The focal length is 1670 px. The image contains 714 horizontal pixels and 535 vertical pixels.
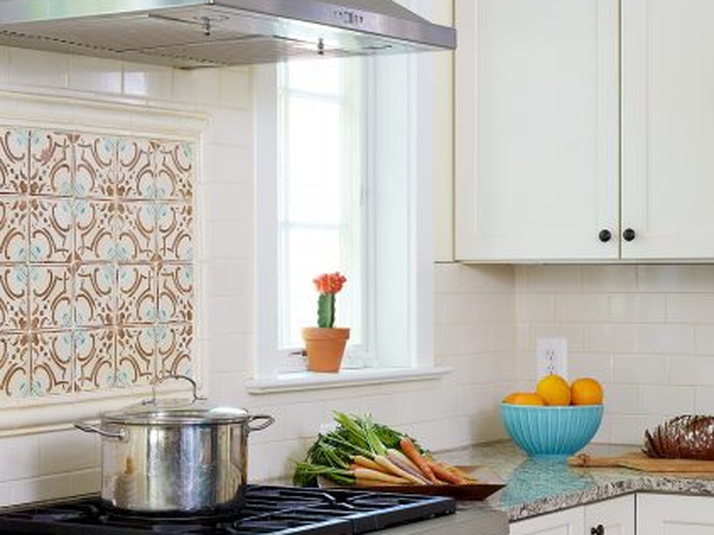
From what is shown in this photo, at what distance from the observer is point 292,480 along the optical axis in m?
3.62

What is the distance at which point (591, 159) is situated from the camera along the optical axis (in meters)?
4.17

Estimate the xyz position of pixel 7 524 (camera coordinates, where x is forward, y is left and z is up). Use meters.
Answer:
(2.83, 0.59, -0.43)

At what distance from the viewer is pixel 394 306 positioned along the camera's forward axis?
4.21 metres

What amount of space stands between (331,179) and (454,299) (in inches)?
20.9

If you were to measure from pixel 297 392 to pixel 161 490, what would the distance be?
0.97 meters

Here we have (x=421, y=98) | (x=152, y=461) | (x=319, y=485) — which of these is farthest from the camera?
(x=421, y=98)

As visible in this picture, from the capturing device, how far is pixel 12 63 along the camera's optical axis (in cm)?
304

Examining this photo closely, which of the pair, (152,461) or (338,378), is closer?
(152,461)

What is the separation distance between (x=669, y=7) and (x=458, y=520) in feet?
5.27

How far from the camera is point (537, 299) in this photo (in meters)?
4.68

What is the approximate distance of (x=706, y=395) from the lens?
4419mm

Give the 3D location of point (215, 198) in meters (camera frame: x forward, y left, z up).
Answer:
(3.52, 0.30, 0.15)

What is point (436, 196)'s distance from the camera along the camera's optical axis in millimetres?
4326

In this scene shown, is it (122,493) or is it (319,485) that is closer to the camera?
(122,493)

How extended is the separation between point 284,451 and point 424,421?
63cm

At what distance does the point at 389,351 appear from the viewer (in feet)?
13.8

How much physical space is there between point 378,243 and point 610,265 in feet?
2.43

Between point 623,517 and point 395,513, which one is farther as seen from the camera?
point 623,517

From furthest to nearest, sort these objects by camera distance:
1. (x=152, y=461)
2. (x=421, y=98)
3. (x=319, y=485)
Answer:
(x=421, y=98)
(x=319, y=485)
(x=152, y=461)

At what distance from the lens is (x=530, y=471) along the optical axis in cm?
390

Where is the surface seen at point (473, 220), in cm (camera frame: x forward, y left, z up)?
(435, -30, 12)

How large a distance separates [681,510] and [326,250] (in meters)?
1.05
